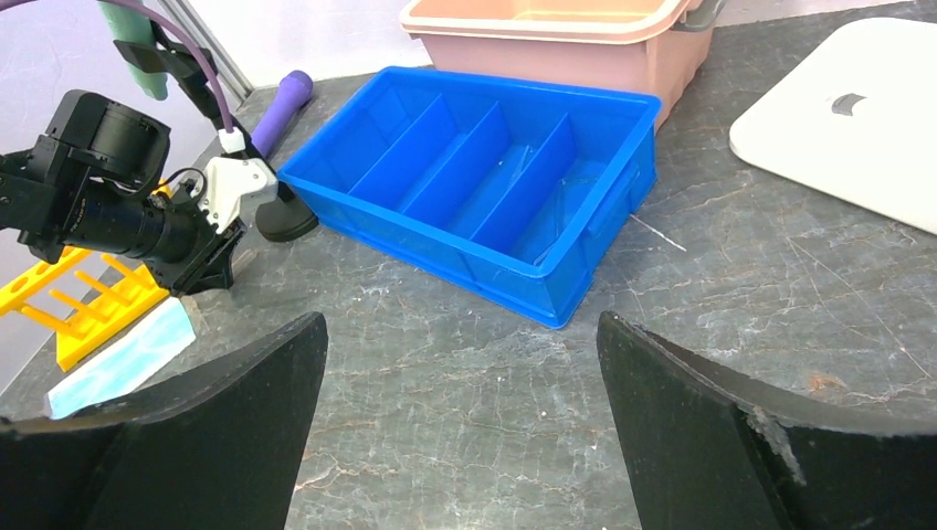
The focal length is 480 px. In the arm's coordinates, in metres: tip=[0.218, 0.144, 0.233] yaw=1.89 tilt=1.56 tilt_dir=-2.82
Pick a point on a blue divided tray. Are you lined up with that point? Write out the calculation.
Blue divided tray: at (483, 173)
Spot straight below the gripper: (575, 492)
Offset right in the picture ≈ -0.053 m
Offset up in the picture ≈ 0.322 m
Picture right, in the arm's axes = (cos(yaw), sin(yaw)) = (cos(1.89), sin(1.89)) = (-0.314, 0.949)
Picture up, in the arm's axes = (-sin(yaw), cos(yaw)) = (-0.949, -0.314)
Move = offset right · picture right + offset up · picture up = -0.053 · (-0.314, 0.949) + 0.322 · (-0.949, -0.314) = (-0.289, -0.151) m
Goal = tip + move = (0.218, 0.144) + (-0.289, -0.151) = (-0.071, -0.007) m
Distance to move = √((-0.289)² + (-0.151)²) = 0.326 m
Lined up (within 0.02 m)? 0.326 ≥ 0.02, so no
